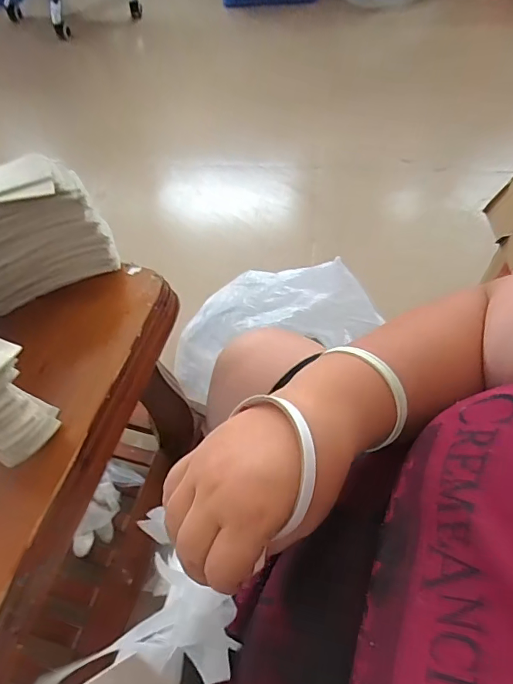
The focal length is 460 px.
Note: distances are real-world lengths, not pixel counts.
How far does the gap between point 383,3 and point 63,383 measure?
1.840 m

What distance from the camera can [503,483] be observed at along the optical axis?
0.665ft

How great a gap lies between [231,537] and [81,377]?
0.329m

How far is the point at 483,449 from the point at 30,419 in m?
0.346

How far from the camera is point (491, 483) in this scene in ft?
0.673

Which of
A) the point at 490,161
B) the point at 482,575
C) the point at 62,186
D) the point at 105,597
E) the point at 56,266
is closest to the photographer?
the point at 482,575

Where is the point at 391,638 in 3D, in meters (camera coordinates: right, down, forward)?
(0.060, 0.133, 0.191)

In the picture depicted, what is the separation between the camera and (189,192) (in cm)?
139.9

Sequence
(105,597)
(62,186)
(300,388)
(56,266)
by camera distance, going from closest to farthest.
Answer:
1. (300,388)
2. (62,186)
3. (56,266)
4. (105,597)

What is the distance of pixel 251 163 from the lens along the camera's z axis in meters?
1.388

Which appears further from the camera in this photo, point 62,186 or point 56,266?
point 56,266

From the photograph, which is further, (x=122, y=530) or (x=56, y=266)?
(x=122, y=530)

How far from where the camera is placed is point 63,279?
54.7cm

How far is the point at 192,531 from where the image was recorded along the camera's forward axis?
0.229 m

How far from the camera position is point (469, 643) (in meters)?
0.170

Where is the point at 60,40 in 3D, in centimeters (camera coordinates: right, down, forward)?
(-74.6, -111.1, 189.5)

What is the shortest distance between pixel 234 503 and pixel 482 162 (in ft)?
4.537

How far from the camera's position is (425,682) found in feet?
0.554

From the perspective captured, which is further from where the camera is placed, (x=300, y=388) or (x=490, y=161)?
(x=490, y=161)

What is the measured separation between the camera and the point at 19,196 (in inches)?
18.13

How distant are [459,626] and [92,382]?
410 mm

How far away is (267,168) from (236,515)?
127.3 cm

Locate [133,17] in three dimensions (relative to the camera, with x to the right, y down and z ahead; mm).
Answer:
(-459, -1173, 1874)
